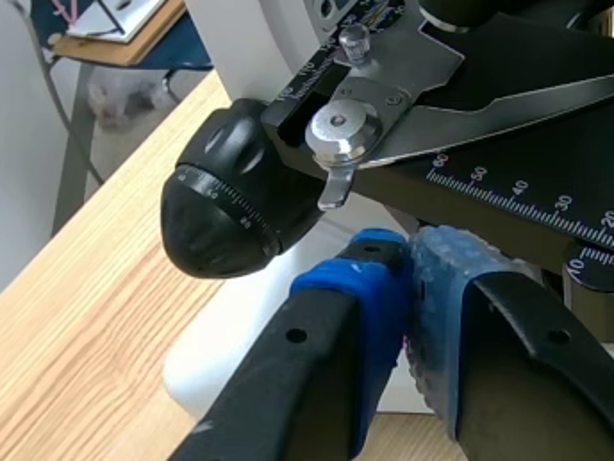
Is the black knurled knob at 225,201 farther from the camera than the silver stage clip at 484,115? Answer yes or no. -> yes
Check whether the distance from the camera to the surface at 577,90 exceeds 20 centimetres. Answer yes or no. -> no
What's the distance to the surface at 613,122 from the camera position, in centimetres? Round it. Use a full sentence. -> From where the picture was taken, the surface at 613,122 is about 14 centimetres away.
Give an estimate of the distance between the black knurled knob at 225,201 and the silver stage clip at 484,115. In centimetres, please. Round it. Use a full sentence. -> The silver stage clip at 484,115 lies at a distance from the black knurled knob at 225,201 of about 10 centimetres.
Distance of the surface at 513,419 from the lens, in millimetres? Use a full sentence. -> The z-distance from the camera to the surface at 513,419 is 96 millimetres.
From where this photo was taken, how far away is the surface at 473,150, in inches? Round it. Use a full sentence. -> In camera coordinates, the surface at 473,150 has a depth of 6 inches.
